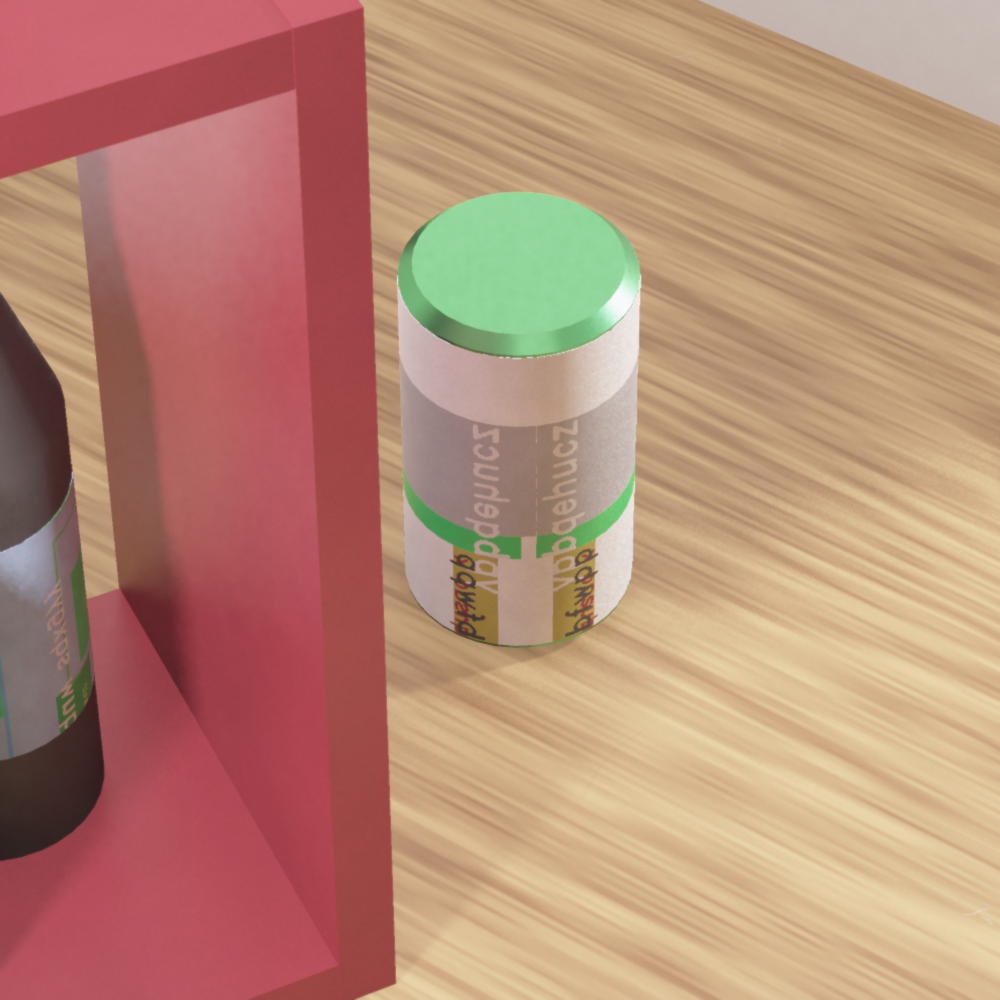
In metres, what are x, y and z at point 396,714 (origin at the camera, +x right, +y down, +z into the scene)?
(-0.029, 0.061, 1.146)

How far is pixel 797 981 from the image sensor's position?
1078 millimetres

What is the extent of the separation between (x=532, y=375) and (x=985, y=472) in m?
0.191

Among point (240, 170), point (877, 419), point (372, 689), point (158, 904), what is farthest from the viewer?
point (877, 419)

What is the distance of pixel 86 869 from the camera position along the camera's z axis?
3.559ft

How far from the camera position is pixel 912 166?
131.4 cm

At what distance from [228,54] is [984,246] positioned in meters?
0.494

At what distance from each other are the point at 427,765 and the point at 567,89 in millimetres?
300

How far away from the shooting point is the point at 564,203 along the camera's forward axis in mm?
1115

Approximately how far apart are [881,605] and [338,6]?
0.383 meters

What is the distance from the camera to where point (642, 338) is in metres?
1.256

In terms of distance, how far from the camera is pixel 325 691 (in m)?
0.986

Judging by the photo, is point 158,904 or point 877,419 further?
point 877,419

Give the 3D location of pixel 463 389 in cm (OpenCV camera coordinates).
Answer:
(-1.0, -3.0, 109.1)

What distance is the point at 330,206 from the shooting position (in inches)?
34.64

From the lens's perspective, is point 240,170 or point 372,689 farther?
point 372,689

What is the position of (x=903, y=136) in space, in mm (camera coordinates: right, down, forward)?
(132, -119, 1325)

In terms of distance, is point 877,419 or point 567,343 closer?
point 567,343

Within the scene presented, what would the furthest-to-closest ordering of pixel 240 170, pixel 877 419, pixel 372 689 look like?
pixel 877 419 → pixel 372 689 → pixel 240 170

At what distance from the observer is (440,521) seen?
3.719ft

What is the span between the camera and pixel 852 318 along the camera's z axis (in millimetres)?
1263

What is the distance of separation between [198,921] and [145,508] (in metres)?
0.113

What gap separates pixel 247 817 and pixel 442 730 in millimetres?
71
